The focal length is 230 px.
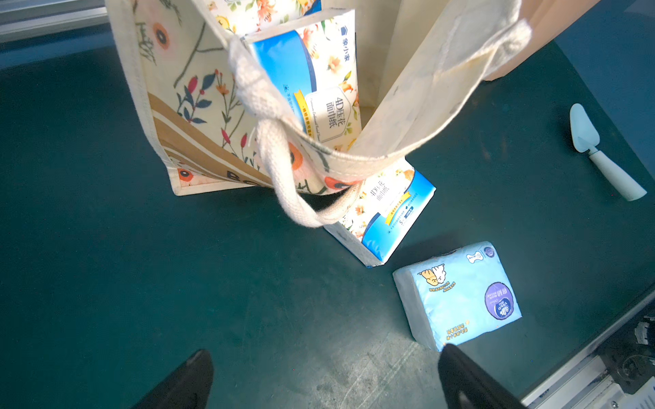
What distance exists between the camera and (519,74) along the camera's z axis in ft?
1.585

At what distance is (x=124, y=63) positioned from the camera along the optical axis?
138mm

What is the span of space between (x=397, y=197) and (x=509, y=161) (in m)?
0.296

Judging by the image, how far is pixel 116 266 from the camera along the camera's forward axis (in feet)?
0.952

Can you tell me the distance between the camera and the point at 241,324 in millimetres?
298

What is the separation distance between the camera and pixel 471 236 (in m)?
0.379

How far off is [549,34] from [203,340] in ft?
2.184

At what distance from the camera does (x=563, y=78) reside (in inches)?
19.73

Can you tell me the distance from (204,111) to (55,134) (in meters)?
0.331

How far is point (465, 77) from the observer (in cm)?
12.1

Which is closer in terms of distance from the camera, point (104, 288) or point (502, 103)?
point (104, 288)

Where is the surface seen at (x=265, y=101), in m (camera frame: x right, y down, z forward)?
(-0.023, -0.043, 0.092)

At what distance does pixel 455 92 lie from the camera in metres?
0.120

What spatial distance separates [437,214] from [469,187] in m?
0.083

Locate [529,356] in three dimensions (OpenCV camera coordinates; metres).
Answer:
(0.314, 0.201, 0.349)

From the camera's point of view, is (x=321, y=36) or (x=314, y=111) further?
(x=314, y=111)

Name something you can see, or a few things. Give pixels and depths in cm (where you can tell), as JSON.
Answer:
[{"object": "floral pack", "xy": [386, 213], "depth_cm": 28.5}, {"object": "pale blue pack", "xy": [461, 293], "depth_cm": 29.0}, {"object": "small pale scoop", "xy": [602, 156]}]

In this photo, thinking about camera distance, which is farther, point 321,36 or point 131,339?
point 131,339
